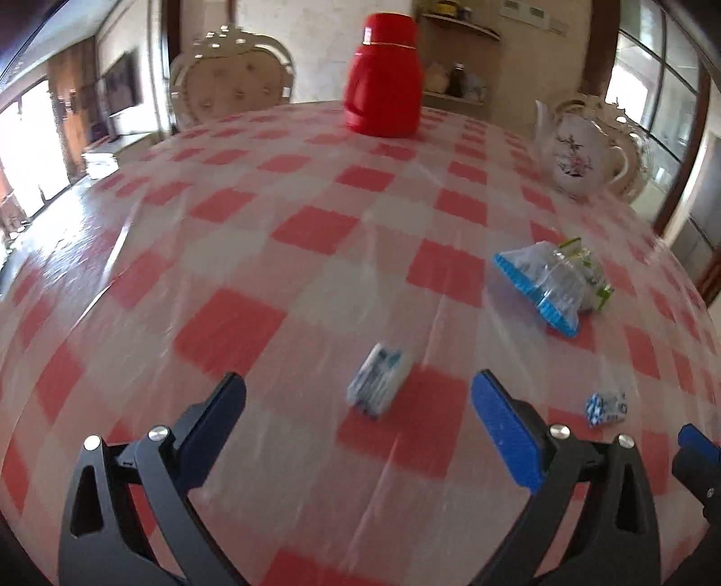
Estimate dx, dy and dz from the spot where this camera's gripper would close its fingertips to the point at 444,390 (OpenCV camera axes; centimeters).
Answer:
(4.4, 1.4, 0.4)

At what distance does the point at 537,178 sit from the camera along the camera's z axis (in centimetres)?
37.9

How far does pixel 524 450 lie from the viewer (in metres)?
0.063

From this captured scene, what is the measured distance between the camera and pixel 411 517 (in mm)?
91

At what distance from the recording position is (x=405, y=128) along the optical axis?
1.325 ft

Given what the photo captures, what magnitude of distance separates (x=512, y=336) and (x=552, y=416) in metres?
0.060

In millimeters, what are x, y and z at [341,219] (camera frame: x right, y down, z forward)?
(-15, -65, 228)

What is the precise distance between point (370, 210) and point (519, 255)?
0.135 meters

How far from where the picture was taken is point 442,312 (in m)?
0.170

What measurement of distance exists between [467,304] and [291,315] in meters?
0.113

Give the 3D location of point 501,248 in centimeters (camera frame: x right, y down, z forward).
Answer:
(12.7, -4.3, 22.3)

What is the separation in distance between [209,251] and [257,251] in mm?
41

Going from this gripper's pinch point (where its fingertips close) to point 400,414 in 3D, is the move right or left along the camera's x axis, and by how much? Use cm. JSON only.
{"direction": "right", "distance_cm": 2.0}

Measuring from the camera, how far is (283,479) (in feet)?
0.326

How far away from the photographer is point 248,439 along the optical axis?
0.360ft

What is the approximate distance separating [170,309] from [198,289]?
25 millimetres

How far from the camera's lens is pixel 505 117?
943 millimetres

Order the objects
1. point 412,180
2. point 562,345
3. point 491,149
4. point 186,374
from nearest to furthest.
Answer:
point 186,374, point 562,345, point 412,180, point 491,149

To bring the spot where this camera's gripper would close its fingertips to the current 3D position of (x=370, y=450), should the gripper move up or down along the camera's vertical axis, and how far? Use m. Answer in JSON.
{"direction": "down", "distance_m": 0.035}

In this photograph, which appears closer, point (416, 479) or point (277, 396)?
point (416, 479)

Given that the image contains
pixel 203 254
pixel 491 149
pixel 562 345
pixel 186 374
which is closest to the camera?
pixel 186 374

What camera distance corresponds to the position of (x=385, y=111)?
37.5 centimetres

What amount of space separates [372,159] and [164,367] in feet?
1.066

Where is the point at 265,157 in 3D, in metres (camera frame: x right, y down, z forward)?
(-0.129, -0.190, 0.328)

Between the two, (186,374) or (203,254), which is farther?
(203,254)

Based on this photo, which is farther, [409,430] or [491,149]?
[491,149]

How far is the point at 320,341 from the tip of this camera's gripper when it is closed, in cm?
3.0
